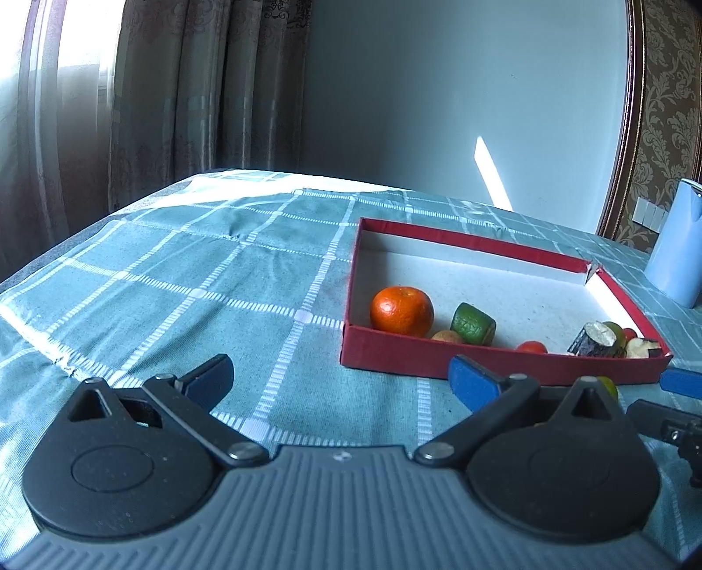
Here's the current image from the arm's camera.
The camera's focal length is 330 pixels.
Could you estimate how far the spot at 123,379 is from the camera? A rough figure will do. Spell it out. fifteen centimetres
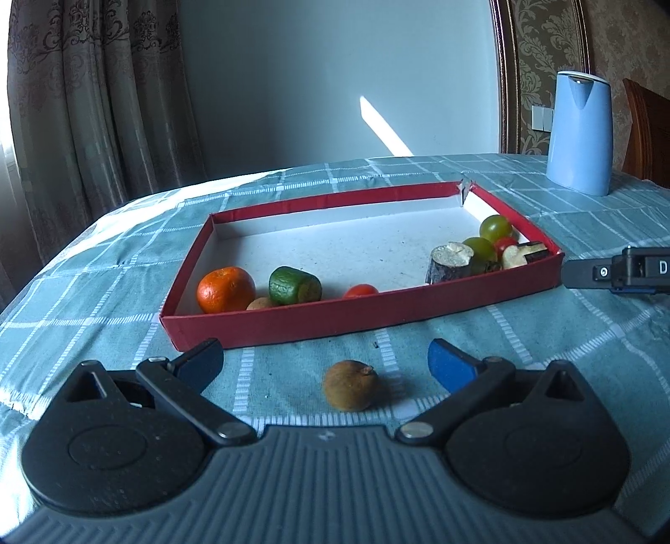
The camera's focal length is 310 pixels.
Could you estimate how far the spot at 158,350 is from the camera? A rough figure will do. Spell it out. twenty centimetres
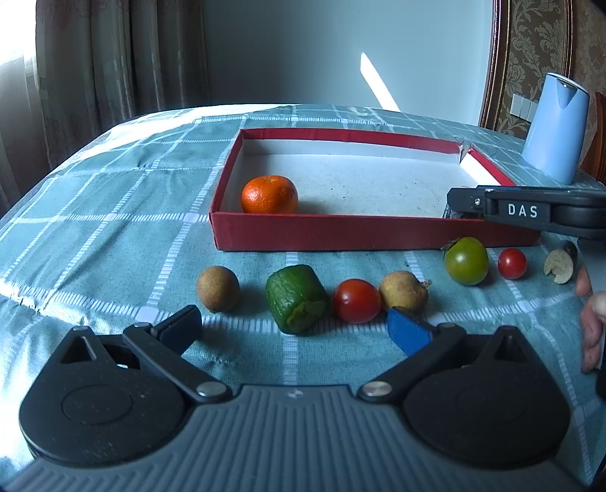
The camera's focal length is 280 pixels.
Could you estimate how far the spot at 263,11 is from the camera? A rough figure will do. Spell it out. eighty-nine centimetres
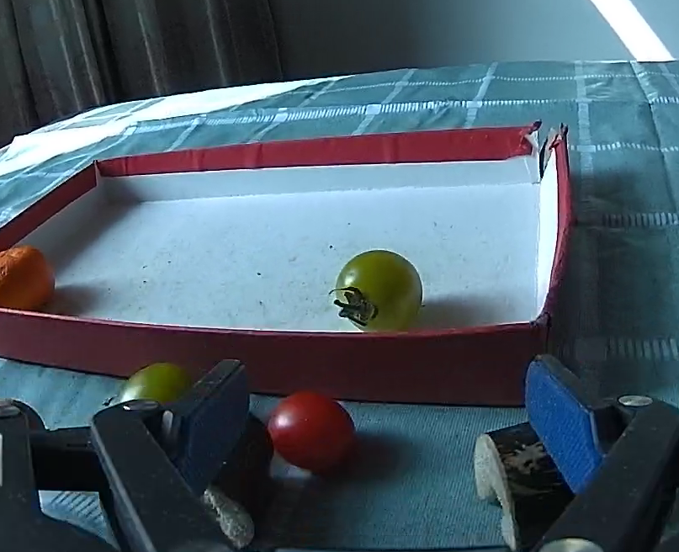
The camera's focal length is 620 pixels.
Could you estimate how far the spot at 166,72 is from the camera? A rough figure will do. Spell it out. one hundred fourteen centimetres
